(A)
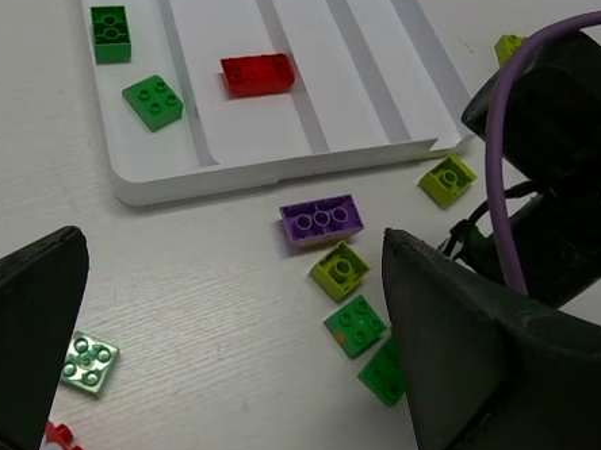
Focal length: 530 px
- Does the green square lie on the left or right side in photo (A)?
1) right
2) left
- 2) left
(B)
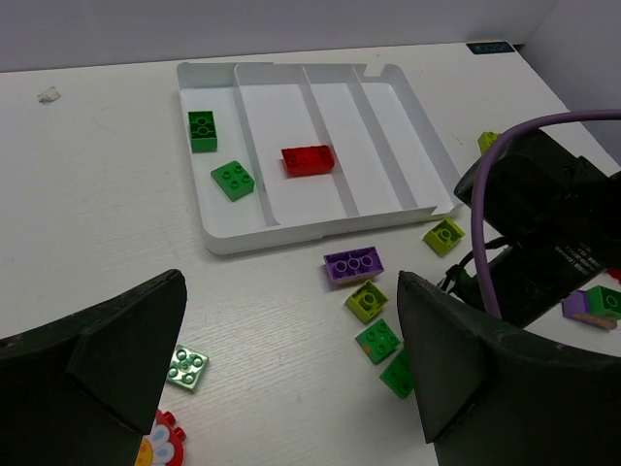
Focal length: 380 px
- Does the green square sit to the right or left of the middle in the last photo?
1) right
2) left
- 2) left
